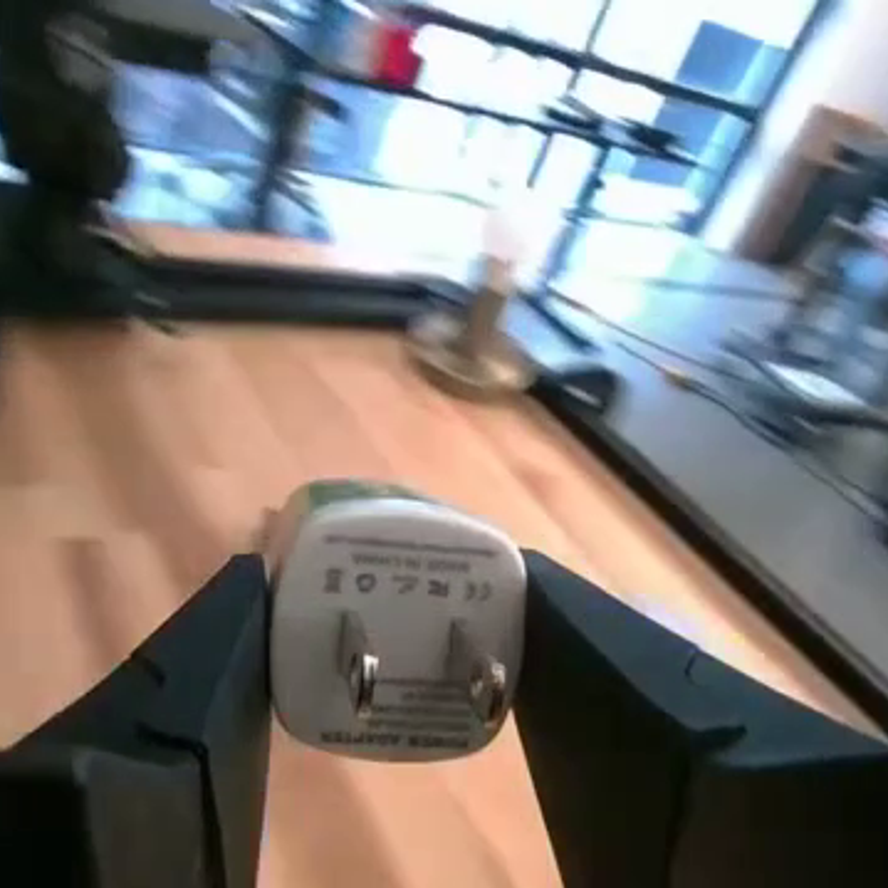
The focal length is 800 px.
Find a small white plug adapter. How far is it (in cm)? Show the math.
Location: (394, 622)
Edges: (394, 488), (394, 760)
Apparent size = 760 - 488 = 272 px
True size ≈ 3.1 cm
Depth = focal length · true size / apparent size = 800 · 3.1 / 272 = 9.1 cm
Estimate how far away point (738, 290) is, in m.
4.40
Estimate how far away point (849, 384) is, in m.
3.65
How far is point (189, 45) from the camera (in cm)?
93.3
